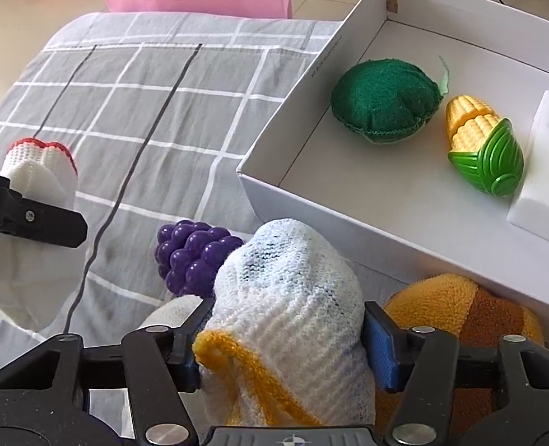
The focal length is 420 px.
The z-distance from the camera to the green felt vegetable located at (x=382, y=102) is 0.23 meters.
distance from the orange-brown plush located at (x=463, y=309) to the yellow cuff located at (x=231, y=351) is roughly 0.11 meters
The yellow cuff located at (x=231, y=351) is at a depth of 0.10 meters.
Between the green felt vegetable located at (x=382, y=102) and the spot at (x=293, y=45), the distance is 0.14 meters.
The vector from the spot at (x=197, y=167) to the spot at (x=258, y=297) has a length of 0.19 meters.
In this image, the depth of the spot at (x=258, y=297) is roughly 0.11 meters.
